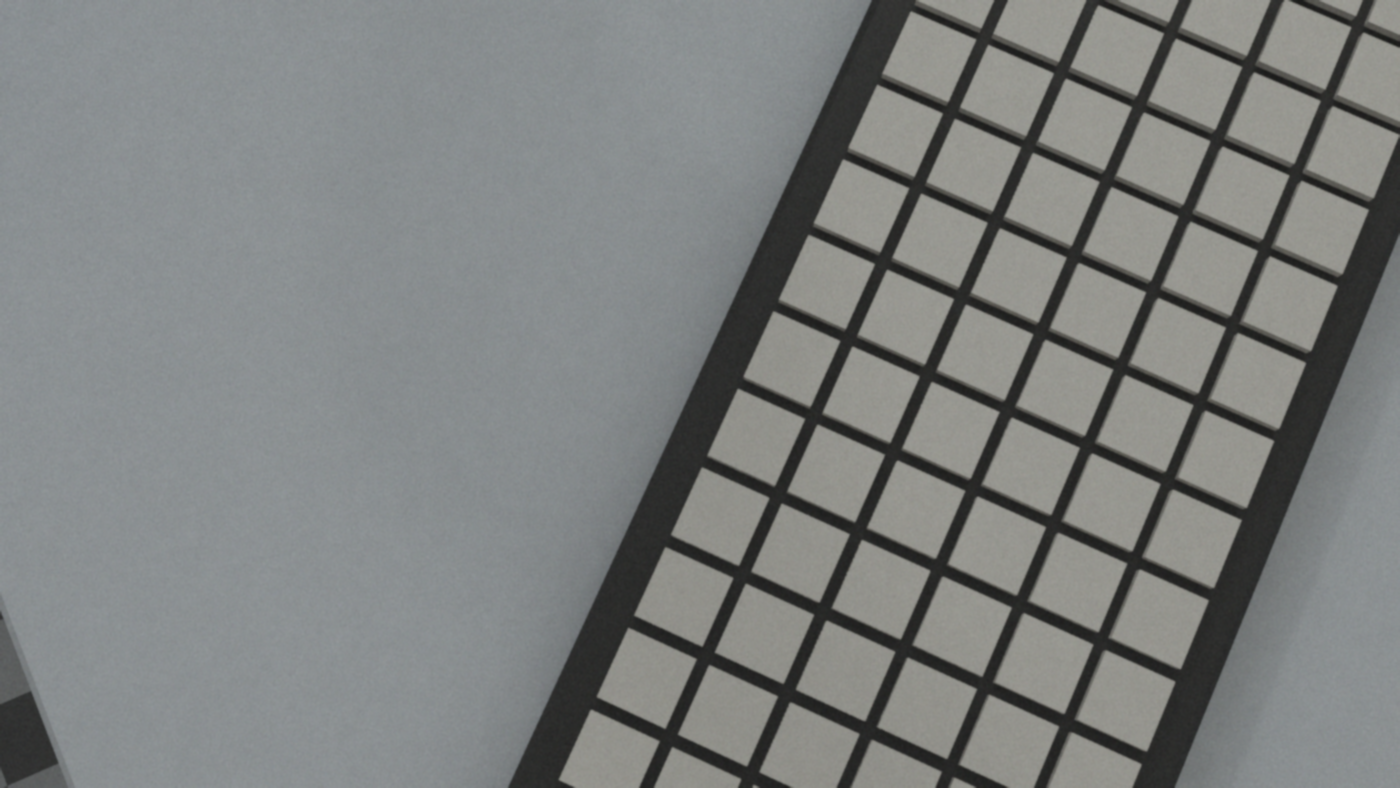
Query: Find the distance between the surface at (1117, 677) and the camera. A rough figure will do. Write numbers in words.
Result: Sixteen inches.
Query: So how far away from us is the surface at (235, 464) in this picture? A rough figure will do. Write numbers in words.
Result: Seventeen inches.
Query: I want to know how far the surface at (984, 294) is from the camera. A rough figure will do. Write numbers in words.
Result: Seventeen inches.
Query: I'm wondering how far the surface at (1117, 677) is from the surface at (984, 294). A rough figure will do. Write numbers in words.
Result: Three inches.
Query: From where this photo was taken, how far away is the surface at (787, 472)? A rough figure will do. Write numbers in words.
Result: Sixteen inches.
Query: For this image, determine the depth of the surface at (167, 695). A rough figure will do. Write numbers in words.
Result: Seventeen inches.
